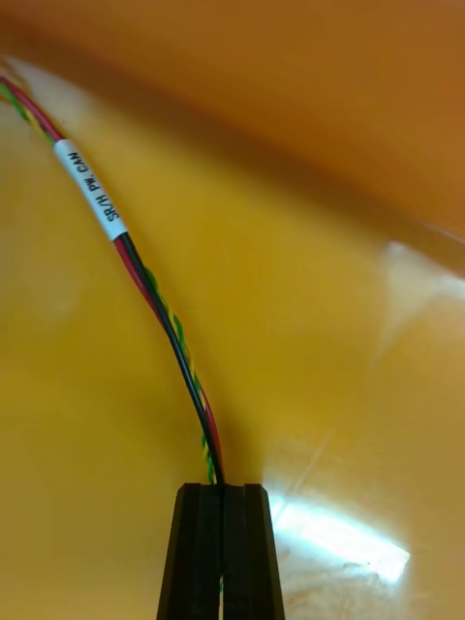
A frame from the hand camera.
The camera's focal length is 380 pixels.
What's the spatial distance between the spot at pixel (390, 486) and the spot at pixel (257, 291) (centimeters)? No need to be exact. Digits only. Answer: 7
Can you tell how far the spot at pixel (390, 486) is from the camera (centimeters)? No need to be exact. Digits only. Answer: 11
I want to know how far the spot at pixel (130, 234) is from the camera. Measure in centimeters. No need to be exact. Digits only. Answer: 9
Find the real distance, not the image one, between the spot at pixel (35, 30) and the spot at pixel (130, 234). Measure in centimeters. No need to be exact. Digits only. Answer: 5
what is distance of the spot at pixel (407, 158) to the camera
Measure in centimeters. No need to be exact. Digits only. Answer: 9
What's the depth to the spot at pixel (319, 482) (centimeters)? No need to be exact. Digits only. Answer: 11
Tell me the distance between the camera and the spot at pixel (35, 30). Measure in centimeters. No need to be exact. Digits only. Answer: 8
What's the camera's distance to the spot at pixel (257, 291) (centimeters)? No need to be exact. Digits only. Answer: 10
